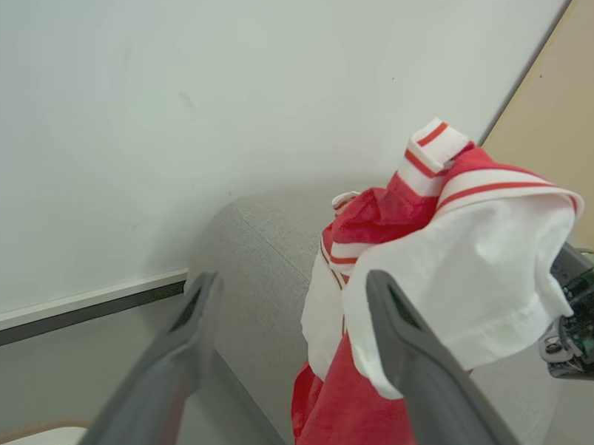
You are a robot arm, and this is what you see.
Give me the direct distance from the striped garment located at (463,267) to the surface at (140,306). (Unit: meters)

0.757 m

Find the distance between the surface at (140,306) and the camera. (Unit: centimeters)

76.8 cm

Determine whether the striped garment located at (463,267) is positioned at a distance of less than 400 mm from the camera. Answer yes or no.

yes

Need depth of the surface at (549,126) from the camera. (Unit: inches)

45.8 in

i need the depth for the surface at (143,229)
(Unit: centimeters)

65.7 cm

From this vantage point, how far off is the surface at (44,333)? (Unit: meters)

0.652 m

